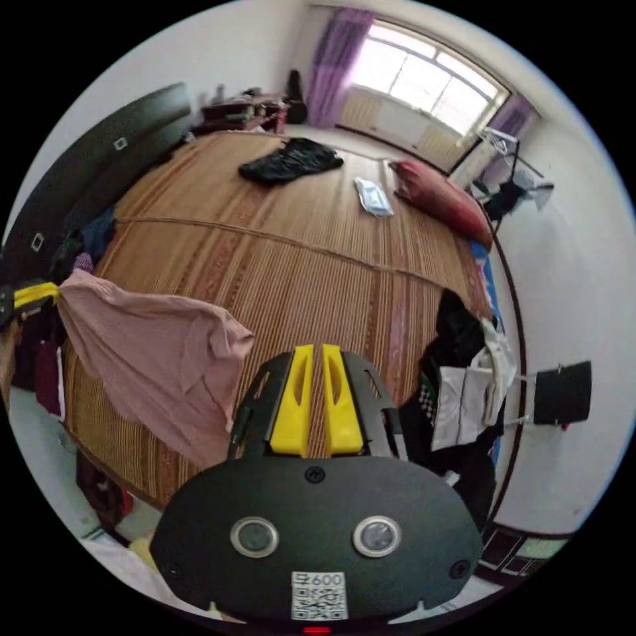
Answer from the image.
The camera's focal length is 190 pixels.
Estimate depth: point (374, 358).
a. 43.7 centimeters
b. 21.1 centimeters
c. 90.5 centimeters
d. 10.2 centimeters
a
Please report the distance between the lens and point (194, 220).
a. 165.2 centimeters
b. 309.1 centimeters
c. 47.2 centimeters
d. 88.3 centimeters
c
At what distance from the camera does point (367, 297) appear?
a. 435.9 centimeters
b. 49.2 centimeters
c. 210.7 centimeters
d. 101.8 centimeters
b
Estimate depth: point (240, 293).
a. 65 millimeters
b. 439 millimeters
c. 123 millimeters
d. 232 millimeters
b
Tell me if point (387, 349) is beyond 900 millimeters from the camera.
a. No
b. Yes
a
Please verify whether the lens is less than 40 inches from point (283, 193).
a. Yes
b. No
a
